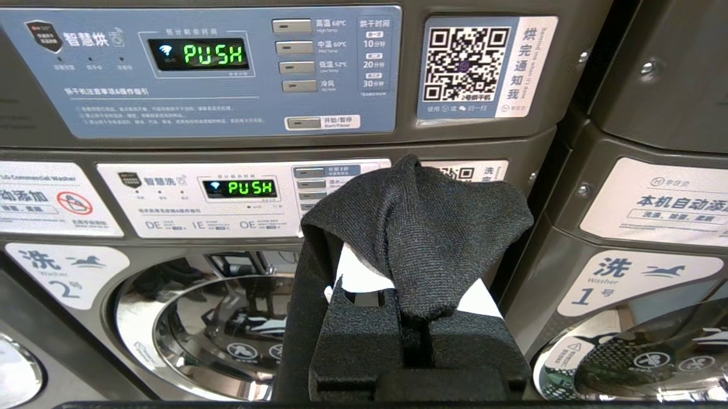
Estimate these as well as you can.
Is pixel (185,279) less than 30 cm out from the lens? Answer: no
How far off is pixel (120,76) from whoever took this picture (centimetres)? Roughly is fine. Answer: roughly 28 cm
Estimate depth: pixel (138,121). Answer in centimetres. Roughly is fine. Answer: roughly 31 cm
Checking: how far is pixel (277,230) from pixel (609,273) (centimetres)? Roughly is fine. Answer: roughly 41 cm
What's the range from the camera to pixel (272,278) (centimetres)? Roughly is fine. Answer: roughly 49 cm
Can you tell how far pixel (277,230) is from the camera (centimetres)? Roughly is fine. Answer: roughly 41 cm
